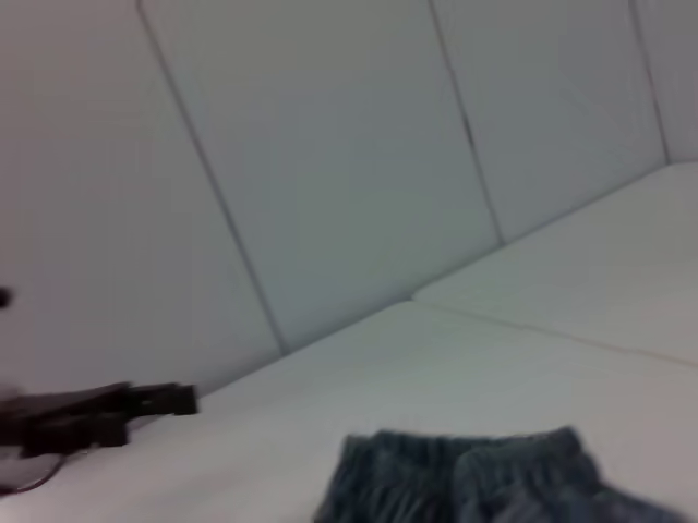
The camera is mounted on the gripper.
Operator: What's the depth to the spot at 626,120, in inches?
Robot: 43.2 in
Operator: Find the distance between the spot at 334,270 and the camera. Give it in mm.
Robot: 921 mm
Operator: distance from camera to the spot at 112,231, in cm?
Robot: 78.9 cm
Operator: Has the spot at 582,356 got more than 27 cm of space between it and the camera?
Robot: Yes
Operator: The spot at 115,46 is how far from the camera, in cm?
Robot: 76.0 cm
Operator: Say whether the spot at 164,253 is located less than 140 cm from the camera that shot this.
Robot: Yes
